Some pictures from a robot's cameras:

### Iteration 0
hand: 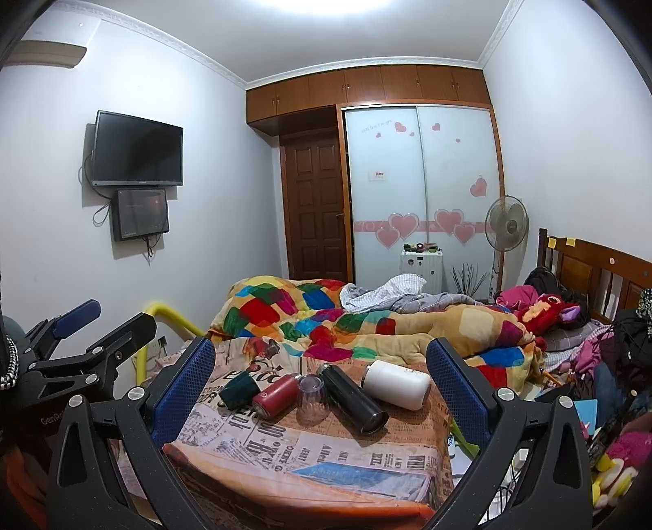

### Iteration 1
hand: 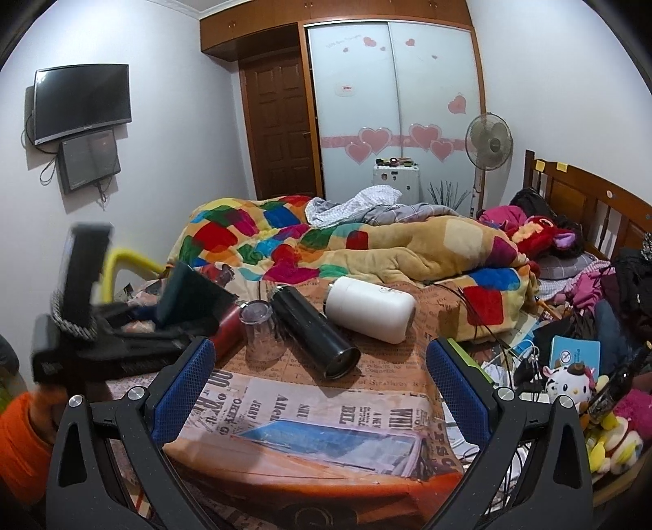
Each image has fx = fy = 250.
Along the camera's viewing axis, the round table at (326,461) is 24.5 cm out.
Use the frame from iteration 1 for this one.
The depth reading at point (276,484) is 22.1 cm.
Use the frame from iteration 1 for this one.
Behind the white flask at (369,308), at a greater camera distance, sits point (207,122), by 162.7 cm.
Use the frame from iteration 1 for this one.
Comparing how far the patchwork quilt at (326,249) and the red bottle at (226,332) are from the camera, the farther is the patchwork quilt.
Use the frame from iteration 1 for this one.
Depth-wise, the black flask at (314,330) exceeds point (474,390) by 29.2 cm.
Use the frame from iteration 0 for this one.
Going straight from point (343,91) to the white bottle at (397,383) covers 253.3 cm.
